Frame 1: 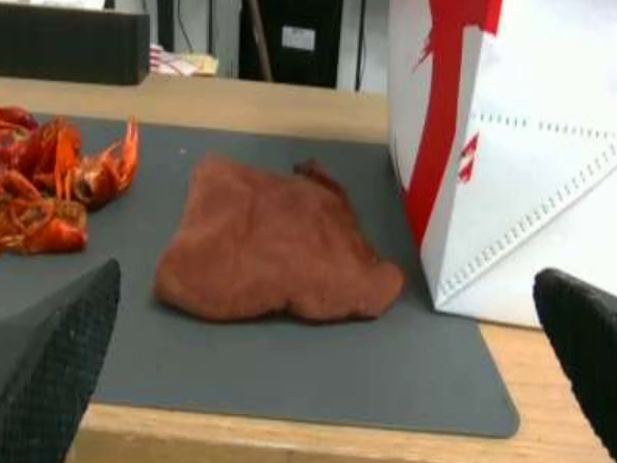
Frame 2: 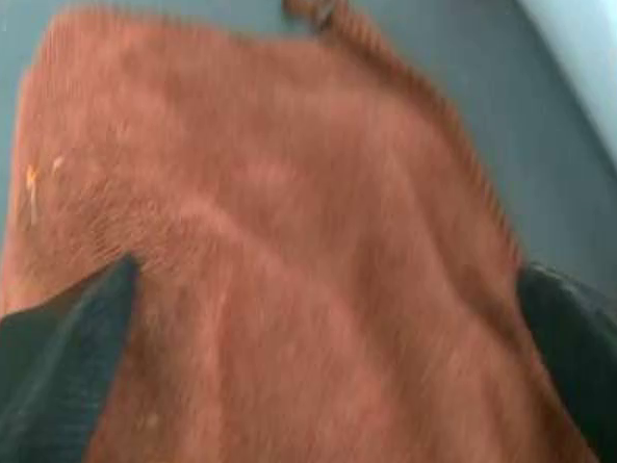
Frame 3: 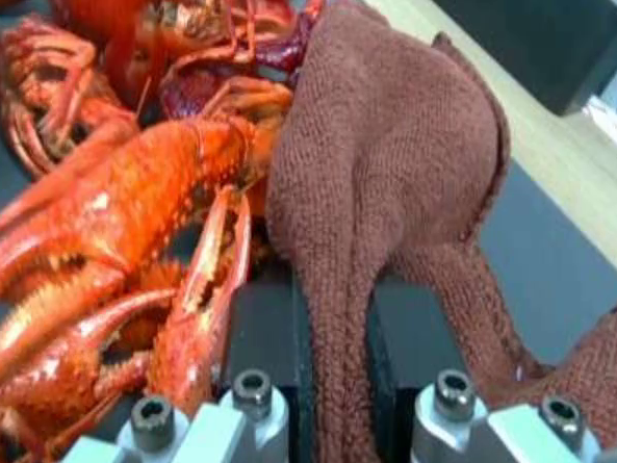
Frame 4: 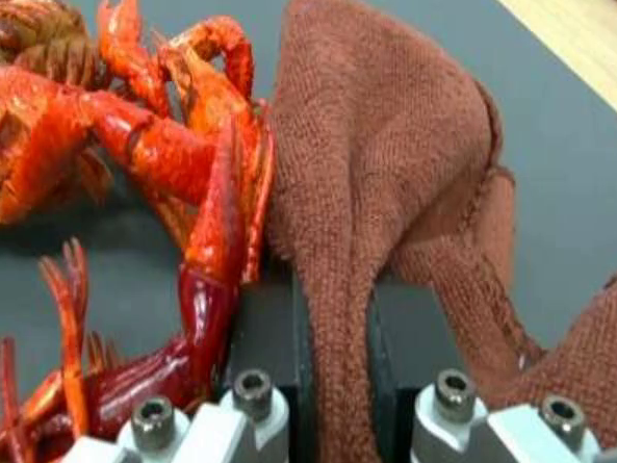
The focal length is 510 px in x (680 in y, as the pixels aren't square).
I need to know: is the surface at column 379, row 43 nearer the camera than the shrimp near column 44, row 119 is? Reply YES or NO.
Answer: NO.
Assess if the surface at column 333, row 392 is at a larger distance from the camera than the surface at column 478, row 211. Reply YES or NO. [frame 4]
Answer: NO.
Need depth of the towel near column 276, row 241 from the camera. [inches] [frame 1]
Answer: 13.6 inches.
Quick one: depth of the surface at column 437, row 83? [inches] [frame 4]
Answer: 6.0 inches.
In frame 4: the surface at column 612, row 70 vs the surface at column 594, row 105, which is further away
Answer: The surface at column 612, row 70.
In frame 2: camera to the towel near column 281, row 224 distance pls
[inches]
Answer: 5.9 inches.
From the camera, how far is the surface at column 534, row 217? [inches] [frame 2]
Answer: 6.5 inches.
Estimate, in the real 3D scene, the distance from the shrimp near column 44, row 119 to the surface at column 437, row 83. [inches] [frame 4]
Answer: 4.3 inches.
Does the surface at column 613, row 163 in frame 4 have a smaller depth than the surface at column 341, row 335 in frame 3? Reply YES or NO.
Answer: NO.
